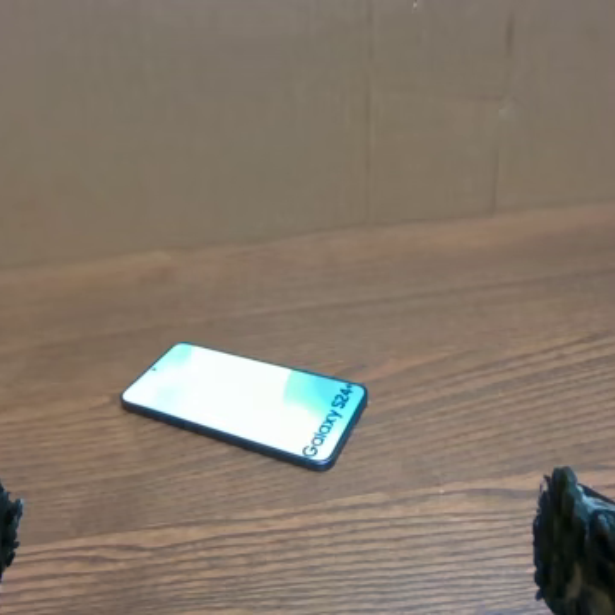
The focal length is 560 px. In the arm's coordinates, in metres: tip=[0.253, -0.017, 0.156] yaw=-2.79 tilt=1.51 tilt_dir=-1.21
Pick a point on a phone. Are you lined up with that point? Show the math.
Phone: pixel (282, 410)
Going straight down, the gripper lands: below the image
Gap right in the image ~ -0.010 m
Gap up in the image ~ 0.210 m
Image right, in the arm's axes = (cos(yaw), sin(yaw)) = (cos(-2.79), sin(-2.79)) = (-0.939, -0.344)
Image up, in the arm's axes = (-sin(yaw), cos(yaw)) = (0.344, -0.939)
Move = gap right * image right + gap up * image up = -0.010 * (-0.939, -0.344) + 0.210 * (0.344, -0.939) = (0.082, -0.194) m
Goal = tip + move = (0.253, -0.017) + (0.082, -0.194) = (0.335, -0.211) m
Length of the move = sqrt(0.082**2 + (-0.194)**2) = 0.211 m
Lined up (within 0.02 m)? 0.211 >= 0.02, so no
